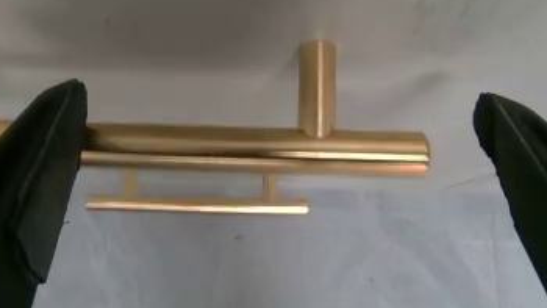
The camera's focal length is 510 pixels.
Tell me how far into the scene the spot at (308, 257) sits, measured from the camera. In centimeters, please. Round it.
approximately 56 centimeters
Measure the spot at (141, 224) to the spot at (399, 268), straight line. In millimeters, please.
approximately 279 millimeters
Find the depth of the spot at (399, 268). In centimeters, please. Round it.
approximately 56 centimeters
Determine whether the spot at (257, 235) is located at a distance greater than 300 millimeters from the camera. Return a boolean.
true
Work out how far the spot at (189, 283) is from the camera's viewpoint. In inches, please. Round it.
approximately 21 inches
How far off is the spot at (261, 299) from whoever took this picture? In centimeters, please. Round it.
approximately 54 centimeters
